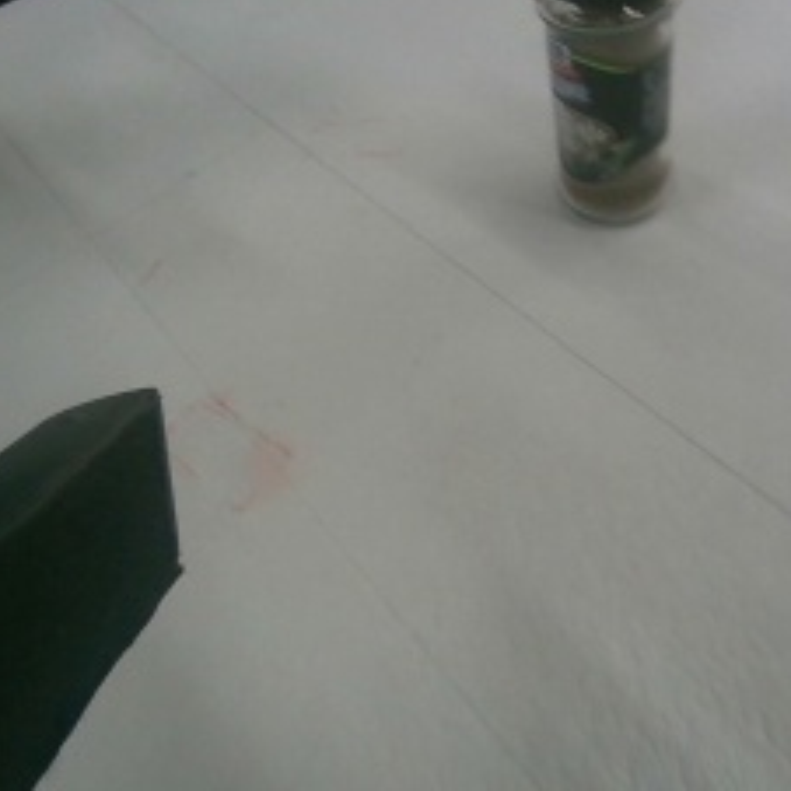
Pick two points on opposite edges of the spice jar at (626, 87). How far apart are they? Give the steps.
Physical size ≈ 3.5 cm
Edge pixels: (554, 87), (670, 87)
Apparent size = 670 - 554 = 116 px
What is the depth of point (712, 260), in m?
0.25
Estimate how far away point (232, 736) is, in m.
0.19
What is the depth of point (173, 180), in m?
0.33
